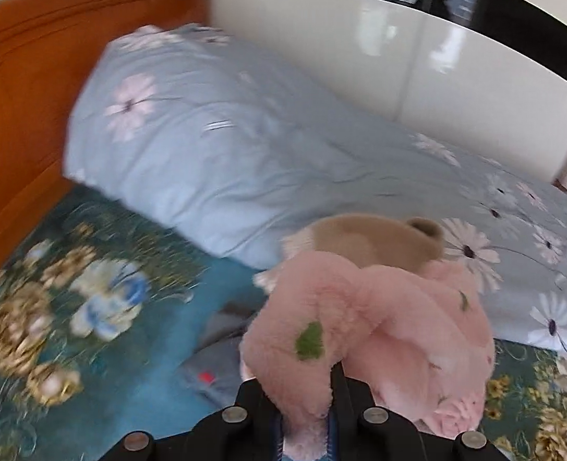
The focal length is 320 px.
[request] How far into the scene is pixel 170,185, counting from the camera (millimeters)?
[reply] Pixel 170,185 sits about 736 millimeters away.
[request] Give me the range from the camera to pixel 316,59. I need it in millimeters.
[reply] 1373 millimeters or so.
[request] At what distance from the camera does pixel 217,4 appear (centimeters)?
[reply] Maybe 134.3 centimeters.
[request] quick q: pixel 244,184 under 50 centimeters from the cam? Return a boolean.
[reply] false
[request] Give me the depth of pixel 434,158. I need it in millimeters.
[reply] Roughly 1068 millimeters.
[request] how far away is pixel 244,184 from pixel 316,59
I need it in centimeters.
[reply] Looks like 98.9 centimeters.
